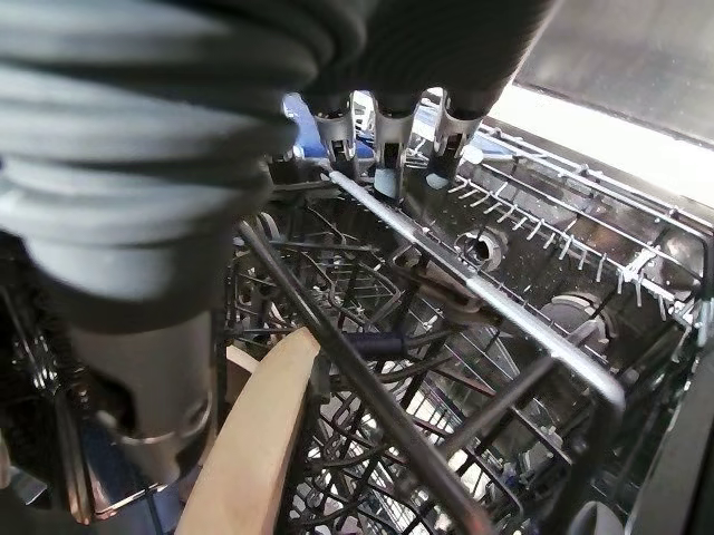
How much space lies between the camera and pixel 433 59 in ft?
0.220

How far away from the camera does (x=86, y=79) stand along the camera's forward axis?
0.133 ft

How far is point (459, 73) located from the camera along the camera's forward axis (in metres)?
0.073

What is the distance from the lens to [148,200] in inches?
1.99

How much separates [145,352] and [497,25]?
87 millimetres

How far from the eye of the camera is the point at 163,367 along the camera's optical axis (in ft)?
0.232

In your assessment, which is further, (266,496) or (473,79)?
(266,496)

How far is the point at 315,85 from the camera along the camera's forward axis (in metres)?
0.068

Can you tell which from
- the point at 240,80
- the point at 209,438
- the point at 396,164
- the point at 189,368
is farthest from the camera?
the point at 396,164

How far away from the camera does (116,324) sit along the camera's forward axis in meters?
0.061

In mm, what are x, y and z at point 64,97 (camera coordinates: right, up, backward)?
(-33, 22, -42)

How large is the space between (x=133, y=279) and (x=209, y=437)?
0.073m

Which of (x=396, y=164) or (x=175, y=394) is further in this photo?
(x=396, y=164)

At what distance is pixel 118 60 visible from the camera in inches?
1.53

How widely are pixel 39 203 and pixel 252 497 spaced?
0.102 metres

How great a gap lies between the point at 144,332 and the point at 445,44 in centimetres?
7.6

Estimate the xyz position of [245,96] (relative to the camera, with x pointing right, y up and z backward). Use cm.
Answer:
(-1.3, 2.6, -4.8)
